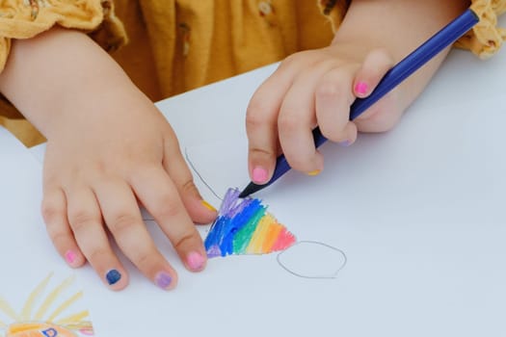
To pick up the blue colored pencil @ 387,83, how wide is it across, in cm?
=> 0.7 cm
